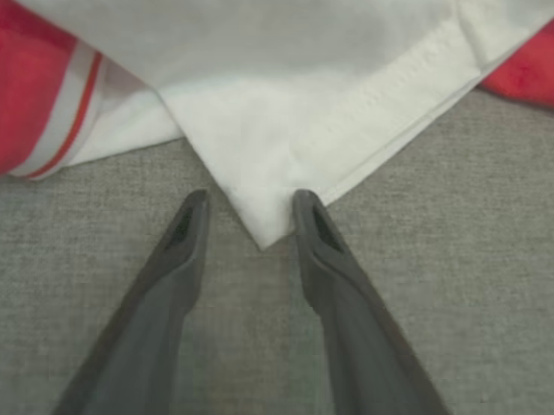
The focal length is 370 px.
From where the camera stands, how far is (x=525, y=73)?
0.397 feet

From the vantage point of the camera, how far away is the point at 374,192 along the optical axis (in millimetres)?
109

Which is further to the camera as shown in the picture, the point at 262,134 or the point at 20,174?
the point at 262,134

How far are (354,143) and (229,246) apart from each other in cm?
4.6

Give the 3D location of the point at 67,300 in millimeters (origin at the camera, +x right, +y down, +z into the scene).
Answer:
(-51, 23, 85)

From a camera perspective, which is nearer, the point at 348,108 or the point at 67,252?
the point at 67,252

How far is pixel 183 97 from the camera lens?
0.10m

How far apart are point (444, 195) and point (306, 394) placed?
0.07 meters

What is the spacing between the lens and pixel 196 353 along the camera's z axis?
0.09 m

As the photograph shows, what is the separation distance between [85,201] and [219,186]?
3.5cm

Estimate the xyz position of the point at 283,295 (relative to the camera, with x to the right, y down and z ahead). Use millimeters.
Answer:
(2, 23, 97)

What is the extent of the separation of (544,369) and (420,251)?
1.91 inches

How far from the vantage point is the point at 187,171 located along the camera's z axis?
0.10m

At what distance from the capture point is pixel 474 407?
10.5cm

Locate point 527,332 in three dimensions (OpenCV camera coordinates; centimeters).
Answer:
(7.1, 3.5, 11.2)

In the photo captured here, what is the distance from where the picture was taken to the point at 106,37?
0.240 feet

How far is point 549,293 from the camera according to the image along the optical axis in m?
0.12

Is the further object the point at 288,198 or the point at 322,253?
the point at 288,198

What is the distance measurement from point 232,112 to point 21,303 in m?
0.07

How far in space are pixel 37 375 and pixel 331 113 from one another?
0.10 metres

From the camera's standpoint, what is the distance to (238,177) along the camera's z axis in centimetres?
10.0
